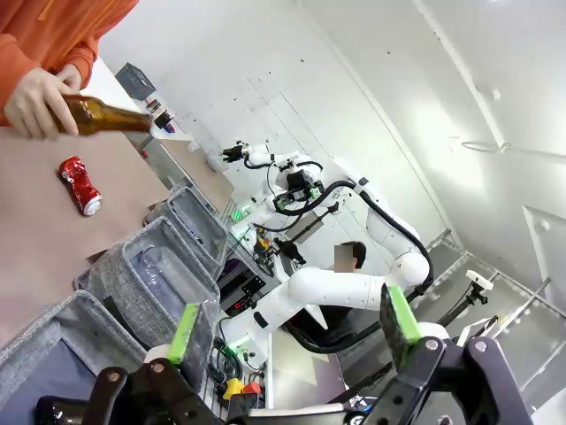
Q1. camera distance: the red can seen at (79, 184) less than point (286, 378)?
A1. Yes.

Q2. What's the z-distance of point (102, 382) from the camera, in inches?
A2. 3.2

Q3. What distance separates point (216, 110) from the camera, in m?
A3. 3.232

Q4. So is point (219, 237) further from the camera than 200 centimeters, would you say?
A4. No.

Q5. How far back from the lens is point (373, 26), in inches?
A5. 87.5

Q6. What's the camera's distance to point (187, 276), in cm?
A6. 69.7

